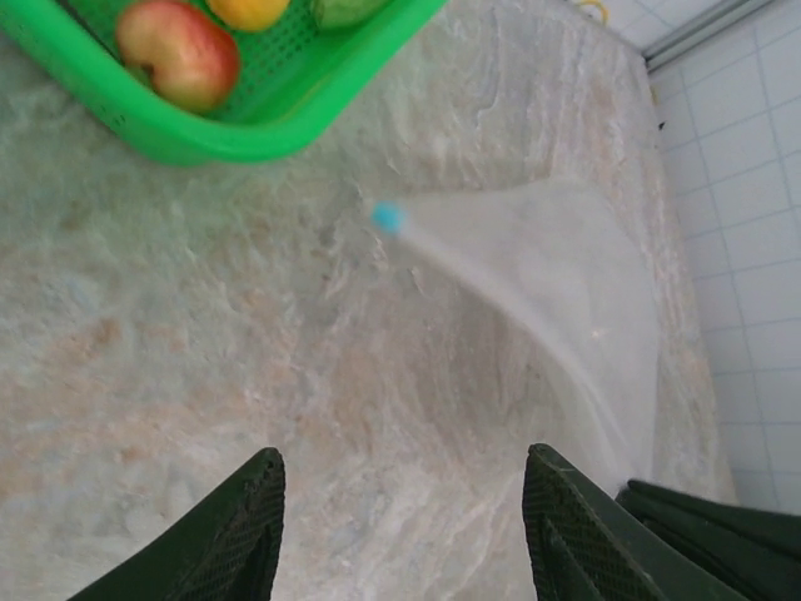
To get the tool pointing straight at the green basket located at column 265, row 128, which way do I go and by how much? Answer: 6.2cm left, then 4.2cm up
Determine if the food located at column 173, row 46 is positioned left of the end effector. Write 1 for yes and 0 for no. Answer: 1
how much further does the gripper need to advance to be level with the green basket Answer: 16.0cm
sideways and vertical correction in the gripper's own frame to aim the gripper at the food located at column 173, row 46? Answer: 11.5cm left, then 7.5cm up
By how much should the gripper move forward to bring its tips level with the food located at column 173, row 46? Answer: 20.3cm
